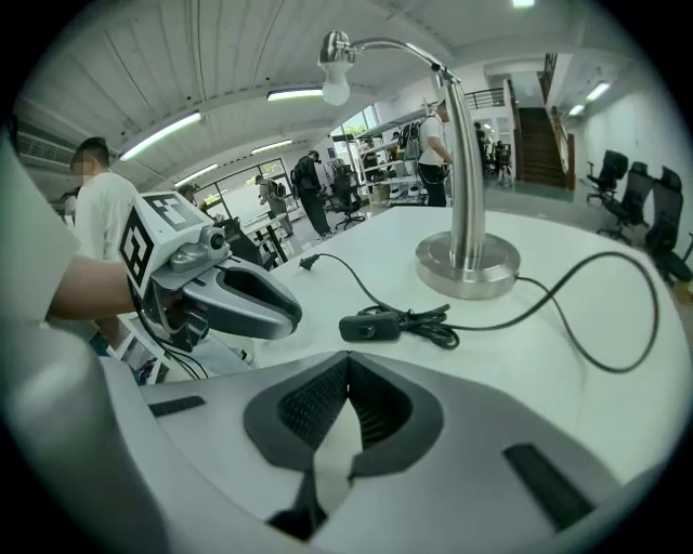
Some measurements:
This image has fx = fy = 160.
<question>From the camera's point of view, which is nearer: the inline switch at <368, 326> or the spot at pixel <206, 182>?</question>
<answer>inline switch at <368, 326></answer>
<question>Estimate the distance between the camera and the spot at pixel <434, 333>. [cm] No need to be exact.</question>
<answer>14</answer>
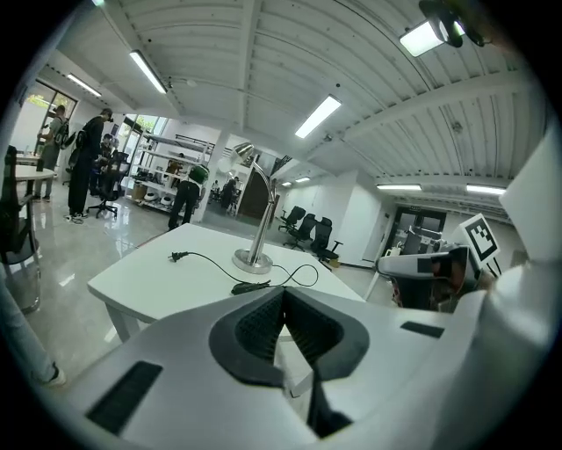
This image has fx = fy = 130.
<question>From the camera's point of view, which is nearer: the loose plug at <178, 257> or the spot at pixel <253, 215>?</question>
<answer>loose plug at <178, 257></answer>
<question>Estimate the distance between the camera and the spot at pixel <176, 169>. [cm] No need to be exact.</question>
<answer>261</answer>
